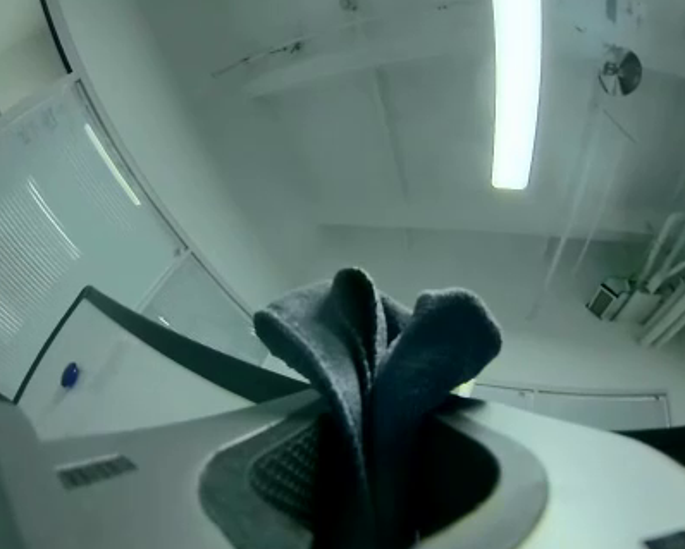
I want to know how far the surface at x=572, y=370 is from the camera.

About 1.48 m

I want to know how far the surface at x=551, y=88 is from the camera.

About 1.13 m

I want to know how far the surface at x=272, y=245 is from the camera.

About 2.43 m

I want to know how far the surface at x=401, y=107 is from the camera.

About 1.70 m

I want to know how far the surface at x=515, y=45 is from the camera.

About 0.62 m

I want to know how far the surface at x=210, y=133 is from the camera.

About 1.70 m

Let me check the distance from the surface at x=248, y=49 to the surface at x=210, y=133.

About 0.80 m

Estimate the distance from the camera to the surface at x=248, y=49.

About 1.65 m

